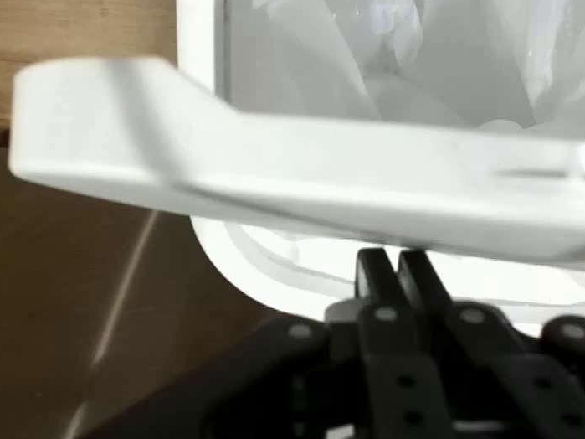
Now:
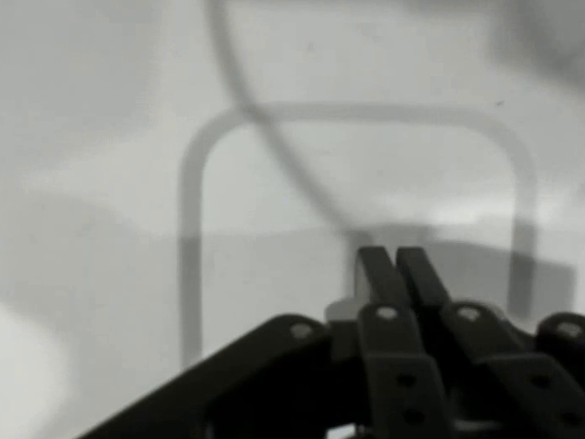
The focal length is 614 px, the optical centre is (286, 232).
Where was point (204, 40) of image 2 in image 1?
out of view
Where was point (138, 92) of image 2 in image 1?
out of view
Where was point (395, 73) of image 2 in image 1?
out of view
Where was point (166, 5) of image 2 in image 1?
out of view
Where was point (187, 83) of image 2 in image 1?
out of view
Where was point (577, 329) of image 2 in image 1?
on the gripper
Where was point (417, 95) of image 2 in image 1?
out of view
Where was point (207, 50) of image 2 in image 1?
out of view
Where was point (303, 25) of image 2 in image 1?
out of view
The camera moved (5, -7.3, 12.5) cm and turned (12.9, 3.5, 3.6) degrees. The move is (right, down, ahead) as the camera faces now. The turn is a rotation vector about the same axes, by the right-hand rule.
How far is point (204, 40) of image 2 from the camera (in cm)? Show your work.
Match in image 1: out of view, so can't triangulate
Depth ~ 18.4 cm
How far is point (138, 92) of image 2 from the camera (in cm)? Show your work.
Match in image 1: out of view, so can't triangulate
Depth ~ 18.9 cm
